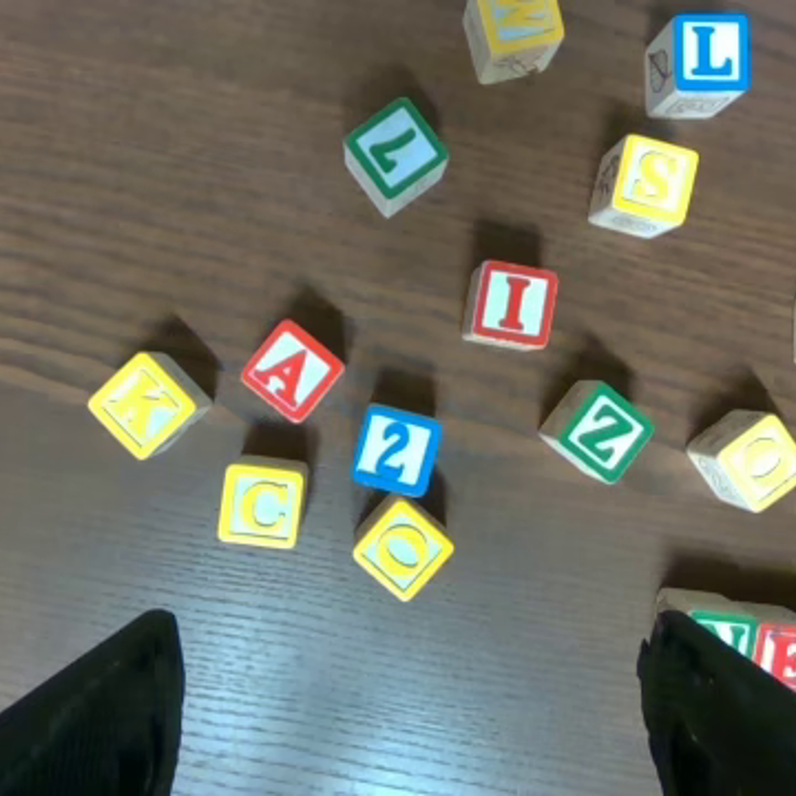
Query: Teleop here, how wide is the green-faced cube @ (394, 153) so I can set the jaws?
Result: 33 millimetres
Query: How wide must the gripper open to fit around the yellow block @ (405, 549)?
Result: 33 millimetres
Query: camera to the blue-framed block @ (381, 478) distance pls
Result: 276 millimetres
